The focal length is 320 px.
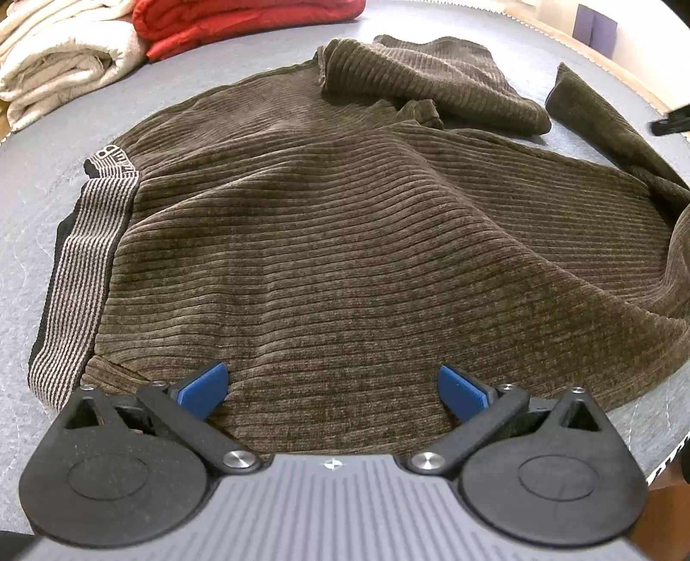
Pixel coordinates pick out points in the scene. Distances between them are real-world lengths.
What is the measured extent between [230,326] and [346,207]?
103 mm

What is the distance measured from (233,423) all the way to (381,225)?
13.9 centimetres

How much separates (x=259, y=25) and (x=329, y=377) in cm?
84.4

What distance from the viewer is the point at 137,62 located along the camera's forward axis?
0.533 m

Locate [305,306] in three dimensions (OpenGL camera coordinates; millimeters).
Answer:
(-17, -6, -168)

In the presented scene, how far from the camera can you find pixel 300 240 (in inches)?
7.48

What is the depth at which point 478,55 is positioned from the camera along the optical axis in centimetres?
37.9

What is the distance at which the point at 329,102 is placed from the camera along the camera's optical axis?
29.4 cm

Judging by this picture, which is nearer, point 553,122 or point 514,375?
point 514,375

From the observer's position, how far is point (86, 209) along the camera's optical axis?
166 mm

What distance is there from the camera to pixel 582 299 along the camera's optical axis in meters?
0.143

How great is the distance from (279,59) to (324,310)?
47.3 centimetres

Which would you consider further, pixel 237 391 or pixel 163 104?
pixel 163 104

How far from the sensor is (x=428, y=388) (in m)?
0.144

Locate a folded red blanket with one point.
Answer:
[242,17]

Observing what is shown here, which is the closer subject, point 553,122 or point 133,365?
point 133,365

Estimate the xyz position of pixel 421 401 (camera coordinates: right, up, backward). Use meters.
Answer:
(0.039, -0.050, -0.141)

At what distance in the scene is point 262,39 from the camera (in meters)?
0.529

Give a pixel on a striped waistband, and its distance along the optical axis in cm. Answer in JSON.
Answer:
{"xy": [77, 258], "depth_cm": 15.2}
